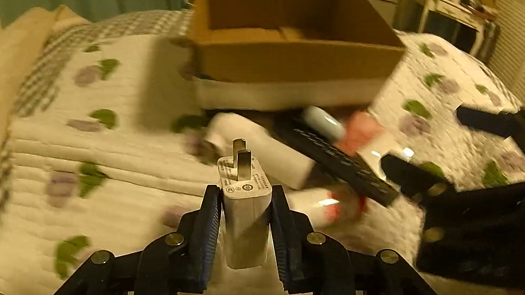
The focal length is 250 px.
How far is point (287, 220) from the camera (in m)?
0.088
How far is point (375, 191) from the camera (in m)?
0.174
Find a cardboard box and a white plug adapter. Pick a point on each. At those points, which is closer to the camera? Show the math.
Cardboard box: pixel (292, 49), depth: about 20.1 cm
White plug adapter: pixel (246, 208), depth: about 10.3 cm
Compare the depths: 10.3 < 20.1
Answer: white plug adapter
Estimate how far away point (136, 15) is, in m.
0.461
